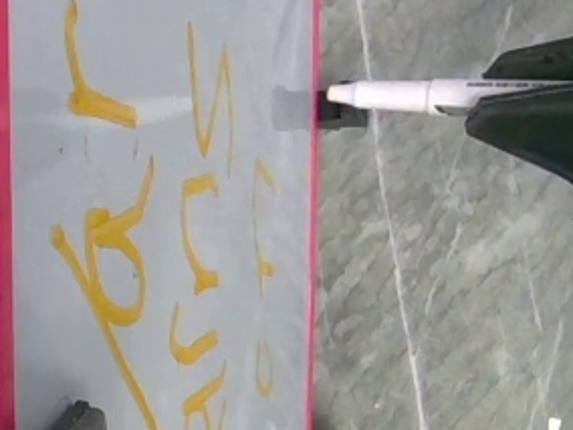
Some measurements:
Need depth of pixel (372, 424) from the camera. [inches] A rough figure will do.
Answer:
about 17in
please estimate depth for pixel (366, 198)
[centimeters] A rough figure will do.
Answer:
about 43cm
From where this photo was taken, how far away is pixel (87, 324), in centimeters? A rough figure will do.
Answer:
about 14cm
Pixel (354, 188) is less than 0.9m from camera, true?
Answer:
yes
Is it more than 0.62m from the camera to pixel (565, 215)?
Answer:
no
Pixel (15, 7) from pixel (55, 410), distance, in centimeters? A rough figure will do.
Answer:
about 6cm
